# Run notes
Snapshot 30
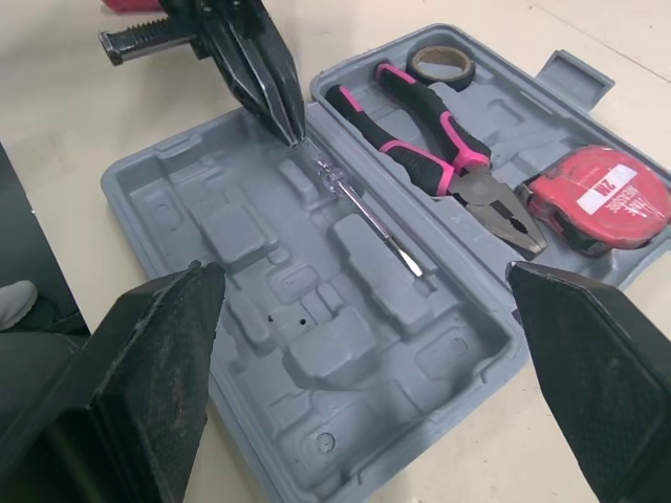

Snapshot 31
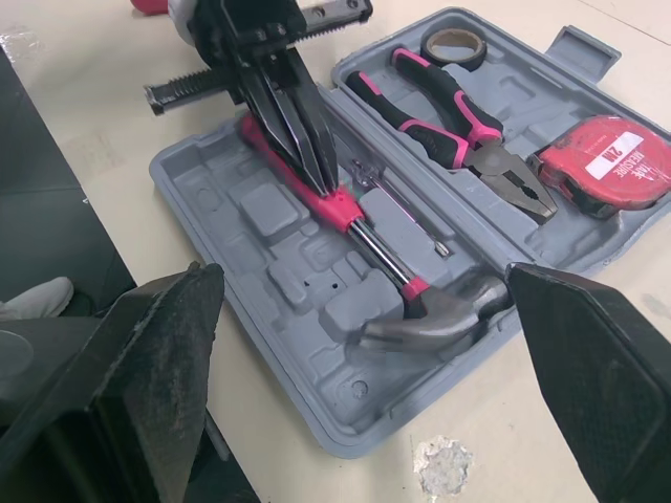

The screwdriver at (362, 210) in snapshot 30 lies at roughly 20.3 cm from the camera.
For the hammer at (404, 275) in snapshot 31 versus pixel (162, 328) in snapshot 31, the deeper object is the hammer at (404, 275) in snapshot 31.
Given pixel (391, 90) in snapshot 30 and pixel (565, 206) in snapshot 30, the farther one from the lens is pixel (391, 90) in snapshot 30.
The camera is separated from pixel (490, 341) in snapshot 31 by 17.3 cm.
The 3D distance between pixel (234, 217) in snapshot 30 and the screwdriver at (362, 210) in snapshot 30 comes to 6.2 cm.
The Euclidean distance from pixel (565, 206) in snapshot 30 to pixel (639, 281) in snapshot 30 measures 4.9 cm.
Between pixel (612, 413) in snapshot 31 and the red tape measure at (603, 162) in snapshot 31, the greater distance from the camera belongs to the red tape measure at (603, 162) in snapshot 31.
